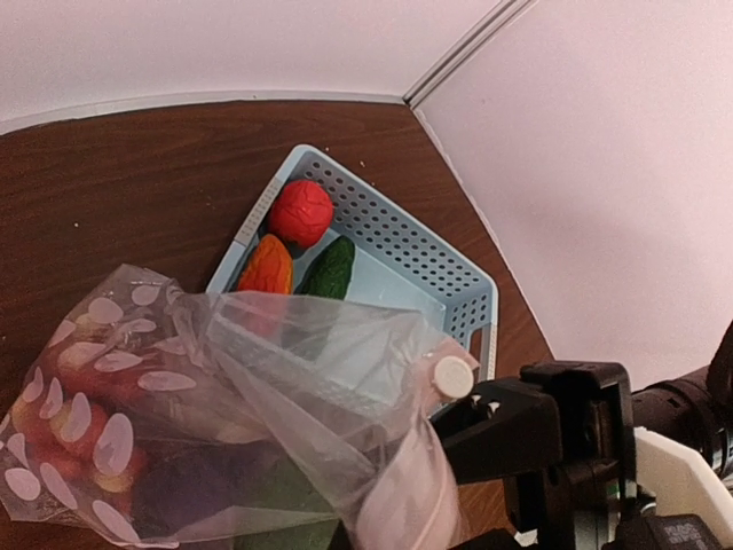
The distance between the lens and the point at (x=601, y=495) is 3.7in.
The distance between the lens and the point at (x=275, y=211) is 14.3in.
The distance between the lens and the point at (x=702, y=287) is 18.9in.
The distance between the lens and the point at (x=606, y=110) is 20.3in.
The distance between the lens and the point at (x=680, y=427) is 4.3in.
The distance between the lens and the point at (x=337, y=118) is 21.9in.
